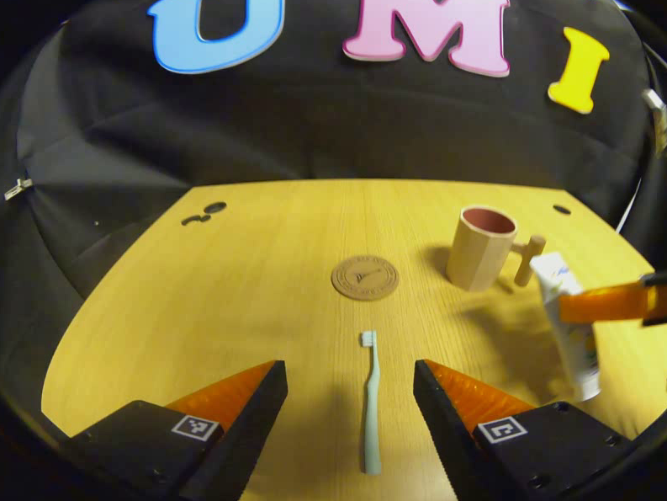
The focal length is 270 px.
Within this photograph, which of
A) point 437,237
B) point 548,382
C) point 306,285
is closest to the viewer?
point 548,382

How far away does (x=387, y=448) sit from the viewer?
0.551 ft

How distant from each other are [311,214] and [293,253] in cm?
13.6

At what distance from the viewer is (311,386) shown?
0.228 m

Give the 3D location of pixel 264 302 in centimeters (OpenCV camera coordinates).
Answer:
(-8.7, 7.4, 32.4)

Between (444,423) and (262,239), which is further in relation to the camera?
(262,239)

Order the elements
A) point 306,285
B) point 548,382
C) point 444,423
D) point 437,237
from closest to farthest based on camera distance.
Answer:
point 444,423 → point 548,382 → point 306,285 → point 437,237

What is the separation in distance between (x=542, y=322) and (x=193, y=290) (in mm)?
479

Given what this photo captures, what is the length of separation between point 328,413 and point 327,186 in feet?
1.806

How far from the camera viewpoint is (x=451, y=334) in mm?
271

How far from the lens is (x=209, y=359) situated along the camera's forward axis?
0.248 m

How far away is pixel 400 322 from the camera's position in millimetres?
294

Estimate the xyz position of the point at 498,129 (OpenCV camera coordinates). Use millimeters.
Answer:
(373, -317, 473)

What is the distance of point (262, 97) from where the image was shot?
45.2 centimetres

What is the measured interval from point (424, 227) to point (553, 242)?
29.3cm

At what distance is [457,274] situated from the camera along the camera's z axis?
323 mm

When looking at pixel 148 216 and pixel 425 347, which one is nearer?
pixel 425 347

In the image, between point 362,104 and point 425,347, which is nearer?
point 425,347

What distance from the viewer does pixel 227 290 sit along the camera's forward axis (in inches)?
13.42

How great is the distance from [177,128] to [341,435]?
698 mm

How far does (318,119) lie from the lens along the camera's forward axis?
502 millimetres

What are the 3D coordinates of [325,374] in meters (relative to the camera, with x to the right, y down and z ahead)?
(-0.010, 0.139, 0.240)

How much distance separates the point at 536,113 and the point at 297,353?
72.2 centimetres
